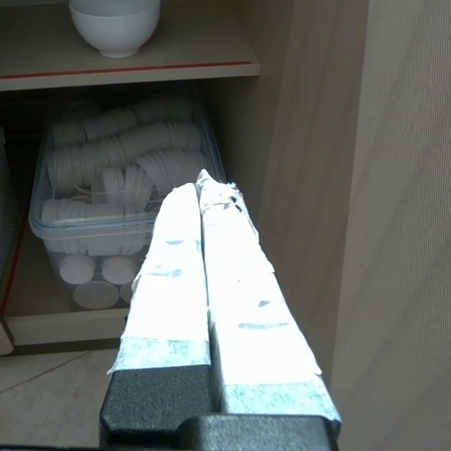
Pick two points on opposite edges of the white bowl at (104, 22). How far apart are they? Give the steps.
Actual size ≈ 10.1 cm
Edges: (73, 22), (157, 22)
Size in the image = 157 - 73 = 84 px
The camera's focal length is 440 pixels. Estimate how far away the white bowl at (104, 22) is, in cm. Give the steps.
Distance = focal length * actual size / size in the image = 440 * 10.1 / 84 = 52.9 cm
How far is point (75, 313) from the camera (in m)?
0.75
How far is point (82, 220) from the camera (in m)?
0.63
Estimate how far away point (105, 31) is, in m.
0.52
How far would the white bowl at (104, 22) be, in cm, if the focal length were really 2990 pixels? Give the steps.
Distance = focal length * actual size / size in the image = 2990 * 10.1 / 84 = 359.5 cm
